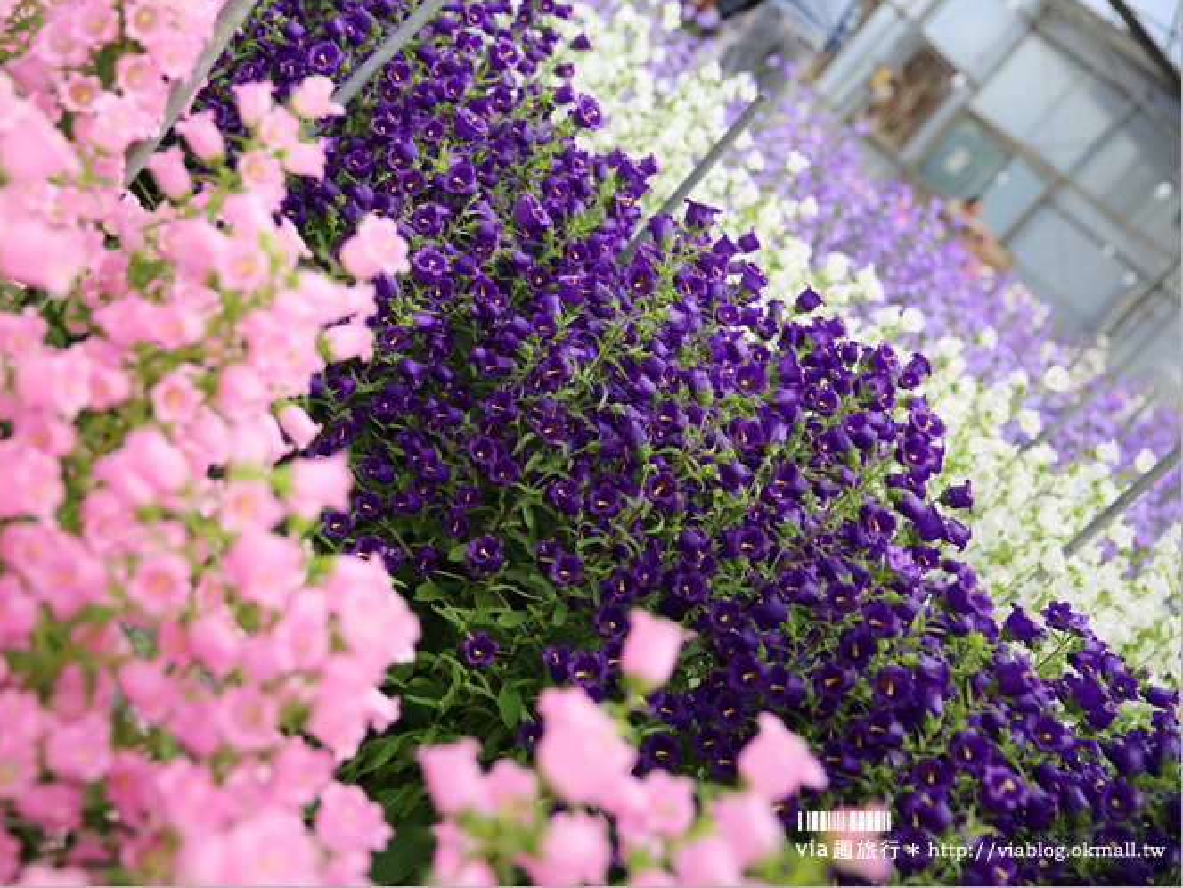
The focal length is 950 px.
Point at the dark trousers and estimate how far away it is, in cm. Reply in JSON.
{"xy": [770, 43], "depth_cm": 375.3}
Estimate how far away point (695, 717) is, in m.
1.125
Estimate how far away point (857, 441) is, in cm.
119.1
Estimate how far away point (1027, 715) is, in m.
1.106
